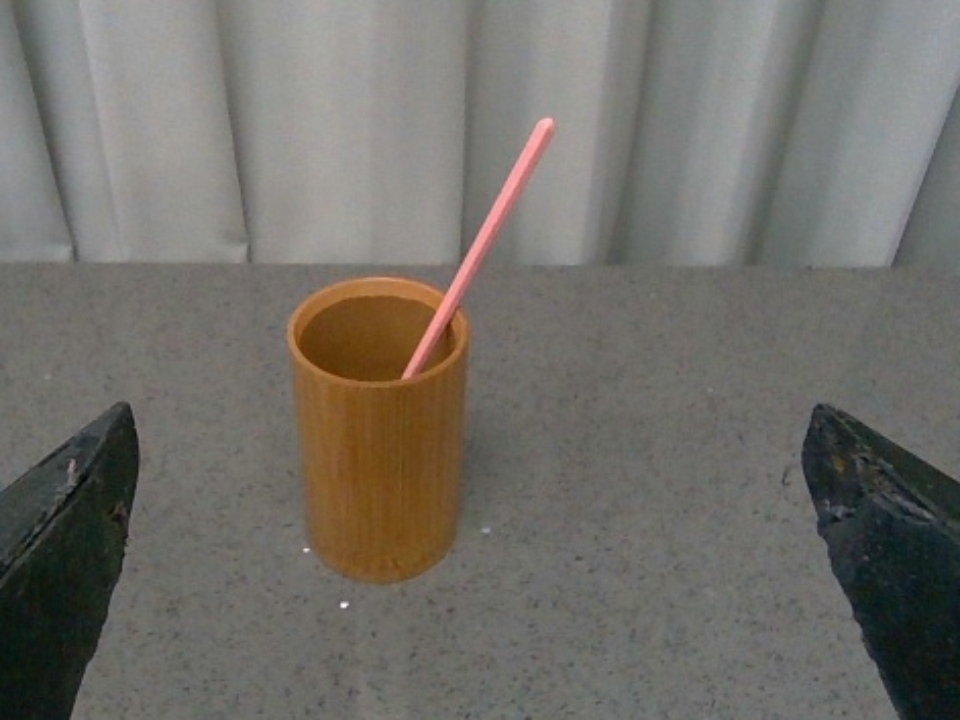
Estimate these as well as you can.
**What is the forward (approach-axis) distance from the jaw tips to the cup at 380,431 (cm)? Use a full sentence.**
Counting only the direction the gripper points, the cup at 380,431 is ahead of the jaw tips by 18.5 cm.

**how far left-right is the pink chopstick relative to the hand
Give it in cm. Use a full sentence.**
The arm's lateral step to align the jaws with the pink chopstick is 5.0 cm to the right.

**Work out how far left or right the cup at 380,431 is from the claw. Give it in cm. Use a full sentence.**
The lateral offset of the cup at 380,431 from the gripper fingertips is 1.2 cm to the left.

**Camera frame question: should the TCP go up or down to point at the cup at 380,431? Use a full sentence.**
The gripper, to aim squarely at the cup at 380,431, must move in the image down.

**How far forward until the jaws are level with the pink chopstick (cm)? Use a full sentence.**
To be level with the pink chopstick, the gripper must still advance 25.0 cm.

